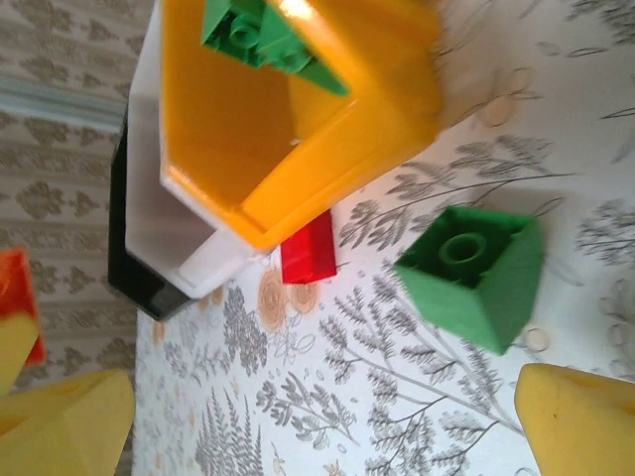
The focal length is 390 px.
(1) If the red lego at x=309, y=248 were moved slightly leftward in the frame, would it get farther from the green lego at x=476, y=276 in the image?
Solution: yes
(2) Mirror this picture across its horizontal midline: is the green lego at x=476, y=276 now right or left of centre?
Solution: right
